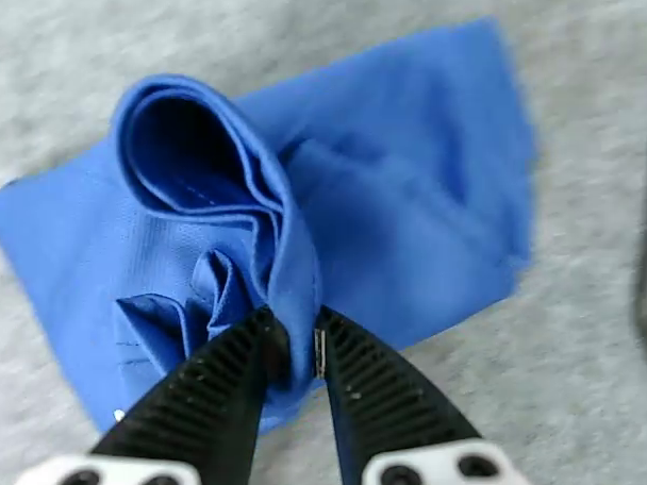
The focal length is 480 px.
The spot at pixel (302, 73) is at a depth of 191 mm.
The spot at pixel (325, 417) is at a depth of 232 mm.
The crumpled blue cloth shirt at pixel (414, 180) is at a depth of 193 mm.
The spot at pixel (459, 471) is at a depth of 75 mm.
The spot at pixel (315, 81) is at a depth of 188 mm.
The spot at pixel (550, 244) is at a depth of 225 mm.
